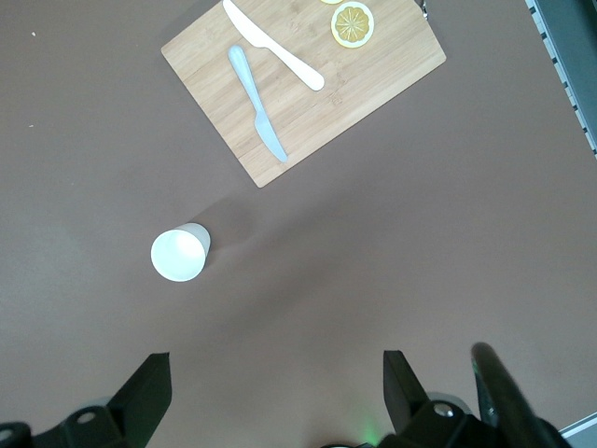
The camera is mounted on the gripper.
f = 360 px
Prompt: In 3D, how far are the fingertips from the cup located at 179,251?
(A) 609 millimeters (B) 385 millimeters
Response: B

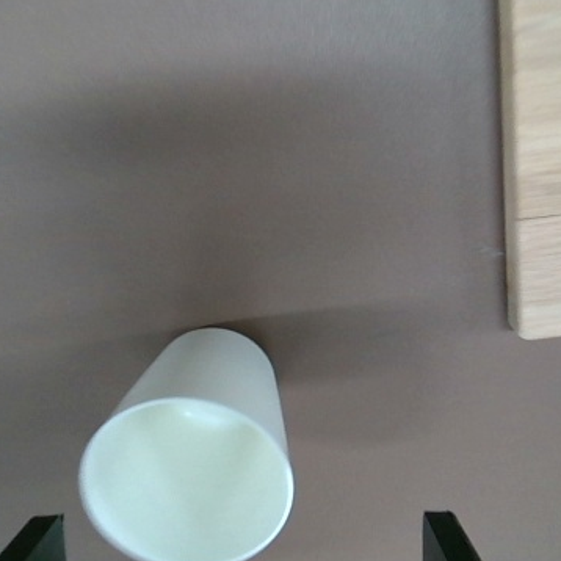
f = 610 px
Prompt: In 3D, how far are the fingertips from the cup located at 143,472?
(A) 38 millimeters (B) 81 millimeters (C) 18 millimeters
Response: B

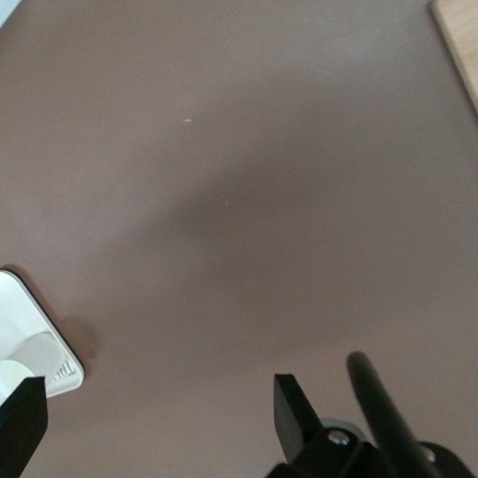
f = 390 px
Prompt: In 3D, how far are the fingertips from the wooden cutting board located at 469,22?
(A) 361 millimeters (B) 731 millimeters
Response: A

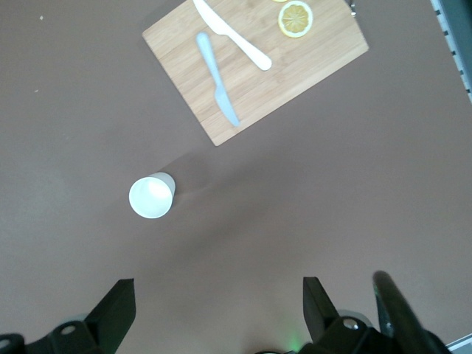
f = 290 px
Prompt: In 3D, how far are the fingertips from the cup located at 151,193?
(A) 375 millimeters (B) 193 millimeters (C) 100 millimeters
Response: A

